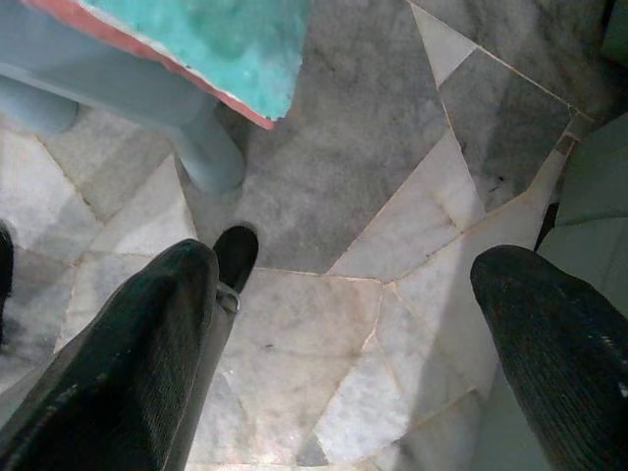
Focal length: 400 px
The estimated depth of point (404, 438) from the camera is 704 mm.
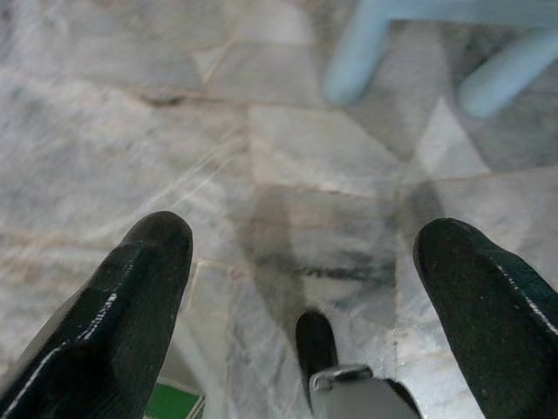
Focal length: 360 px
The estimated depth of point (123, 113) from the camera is 718 mm.
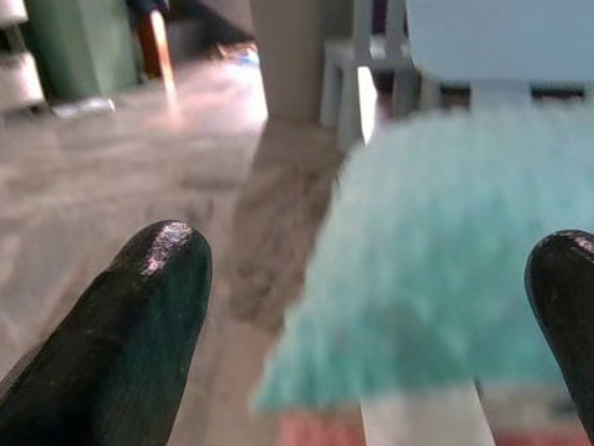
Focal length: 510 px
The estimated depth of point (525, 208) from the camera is 228 mm.
